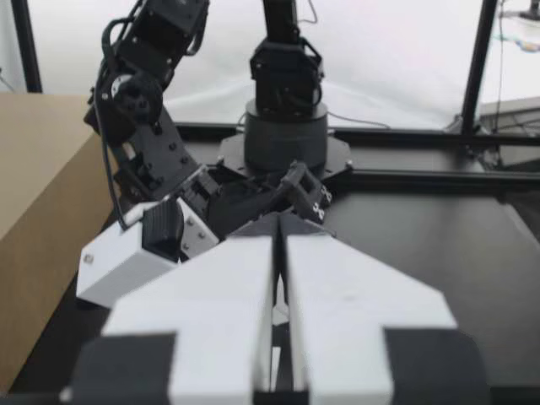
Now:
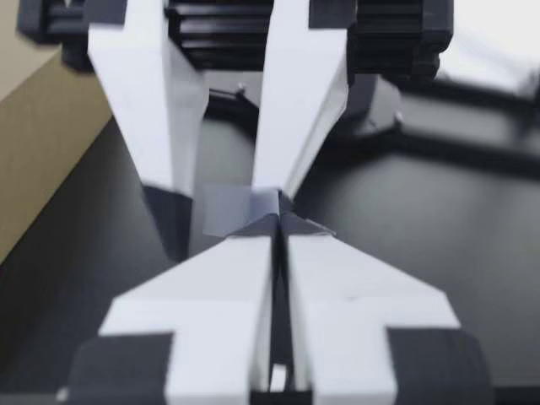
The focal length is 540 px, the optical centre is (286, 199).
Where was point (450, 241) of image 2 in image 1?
[401, 248]
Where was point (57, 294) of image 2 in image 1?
[103, 323]
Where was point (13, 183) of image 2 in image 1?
[61, 245]
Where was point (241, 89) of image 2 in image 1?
[221, 160]
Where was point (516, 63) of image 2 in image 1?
[443, 110]
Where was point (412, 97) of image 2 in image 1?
[358, 148]
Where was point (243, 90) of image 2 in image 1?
[222, 161]
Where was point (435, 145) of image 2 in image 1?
[383, 181]
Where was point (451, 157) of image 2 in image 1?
[397, 188]
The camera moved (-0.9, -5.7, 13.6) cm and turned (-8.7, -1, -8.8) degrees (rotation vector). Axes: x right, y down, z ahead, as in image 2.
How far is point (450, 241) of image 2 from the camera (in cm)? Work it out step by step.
In image 1: (401, 248)
Lens distortion: small
With the camera's turn undone = (401, 248) rotated by (8.7, 1, 8.8) degrees = (408, 184)
Disparity in y = 184 − 241 = -57 px
Pixels from centre = 184 − 199 = -15 px
Depth = (focal length × move down − pixels from centre × move ahead) / disparity = (540 × (-5.7) − (-15) × 13.6) / (-57) = (-3078 − (-204)) / (-57) = -2874 / (-57) = 50.4 cm
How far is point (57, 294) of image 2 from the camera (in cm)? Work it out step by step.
In image 1: (103, 323)
Lens distortion: small
With the camera's turn undone = (103, 323) rotated by (8.7, 1, 8.8) degrees = (107, 211)
Disparity in y = 211 − 294 = -83 px
Pixels from centre = 211 − 199 = 12 px
Depth = (focal length × move down − pixels from centre × move ahead) / disparity = (540 × (-5.7) − 12 × 13.6) / (-83) = (-3078 − 163.2) / (-83) = -3241.2 / (-83) = 39.1 cm
